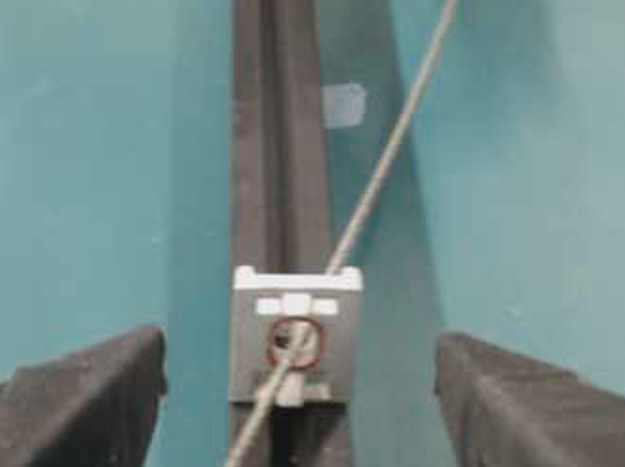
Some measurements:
Prompt: What's the distance from my viewpoint to the surface at (x=517, y=395)?
Response: about 11.8 centimetres

Prompt: Of the surface at (x=166, y=431) and the surface at (x=135, y=92), which is a longer way from the camera?
Response: the surface at (x=135, y=92)

Prompt: Depth to the surface at (x=173, y=149), please.
Response: about 30.6 centimetres

Prompt: Tell me the distance between the camera and the surface at (x=187, y=259).
Response: about 27.7 centimetres

Prompt: depth of the surface at (x=40, y=270)
Response: about 27.2 centimetres

Prompt: How far into the scene is the surface at (x=468, y=175), counting from the camera?
Response: about 30.7 centimetres

Prompt: Distance from the surface at (x=166, y=431) to the surface at (x=40, y=270)?
Response: about 5.3 centimetres

